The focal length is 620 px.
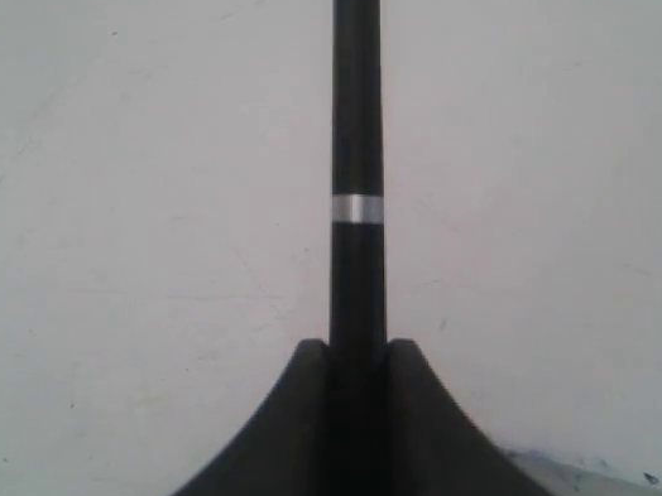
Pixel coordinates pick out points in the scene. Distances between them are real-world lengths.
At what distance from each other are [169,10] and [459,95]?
119mm

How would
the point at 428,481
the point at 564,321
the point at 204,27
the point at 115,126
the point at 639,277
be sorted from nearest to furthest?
1. the point at 428,481
2. the point at 115,126
3. the point at 204,27
4. the point at 564,321
5. the point at 639,277

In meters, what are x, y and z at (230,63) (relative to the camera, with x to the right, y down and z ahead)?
(-0.036, -0.066, 0.220)

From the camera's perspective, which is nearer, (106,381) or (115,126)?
(106,381)

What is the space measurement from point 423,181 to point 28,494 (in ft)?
0.527

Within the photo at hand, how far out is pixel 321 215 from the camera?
0.217m

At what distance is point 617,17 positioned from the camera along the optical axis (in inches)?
12.42

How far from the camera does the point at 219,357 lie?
0.191 meters

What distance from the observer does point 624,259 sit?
26.7cm

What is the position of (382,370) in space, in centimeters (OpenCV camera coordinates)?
(0.9, 2.0, 10.4)

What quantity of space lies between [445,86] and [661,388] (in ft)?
0.496

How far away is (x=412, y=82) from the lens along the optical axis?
0.250 m

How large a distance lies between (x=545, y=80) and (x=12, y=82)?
0.709ft

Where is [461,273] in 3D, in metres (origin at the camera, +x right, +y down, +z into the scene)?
(0.049, 0.009, 0.233)

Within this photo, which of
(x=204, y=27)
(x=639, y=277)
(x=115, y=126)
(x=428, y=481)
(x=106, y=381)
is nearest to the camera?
(x=428, y=481)

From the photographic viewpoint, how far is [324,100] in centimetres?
23.1

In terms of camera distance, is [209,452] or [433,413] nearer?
[433,413]

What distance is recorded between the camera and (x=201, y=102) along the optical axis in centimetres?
21.1

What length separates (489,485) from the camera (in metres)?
0.072

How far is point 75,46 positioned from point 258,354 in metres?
0.114

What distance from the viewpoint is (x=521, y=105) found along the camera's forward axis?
0.887 feet

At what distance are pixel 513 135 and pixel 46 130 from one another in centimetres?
18.0

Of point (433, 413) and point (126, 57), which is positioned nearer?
point (433, 413)
